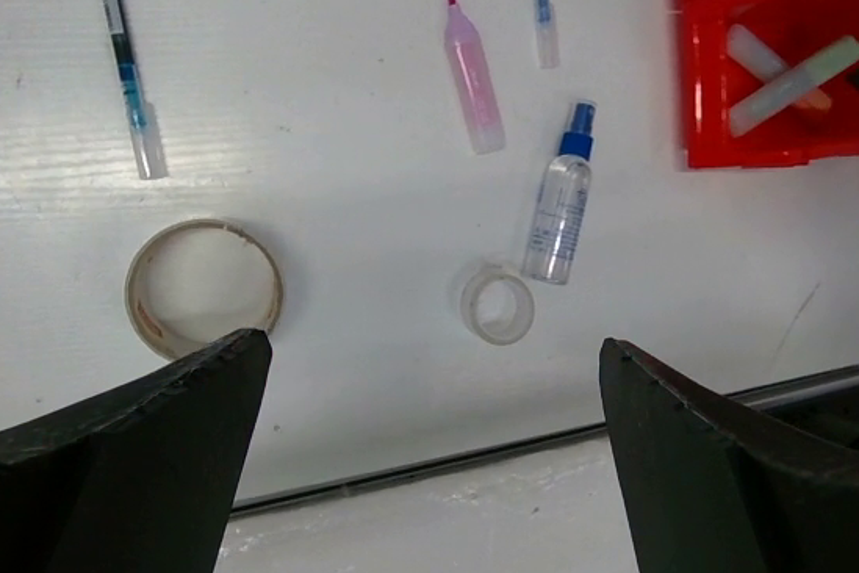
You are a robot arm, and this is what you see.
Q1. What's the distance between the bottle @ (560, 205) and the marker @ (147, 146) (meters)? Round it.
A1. 0.27 meters.

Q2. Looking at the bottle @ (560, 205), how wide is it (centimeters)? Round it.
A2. 3 centimeters.

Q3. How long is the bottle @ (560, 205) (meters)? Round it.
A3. 0.13 meters.

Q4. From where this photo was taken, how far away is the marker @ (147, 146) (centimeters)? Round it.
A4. 36 centimeters.

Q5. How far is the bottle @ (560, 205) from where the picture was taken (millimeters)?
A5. 432 millimeters.

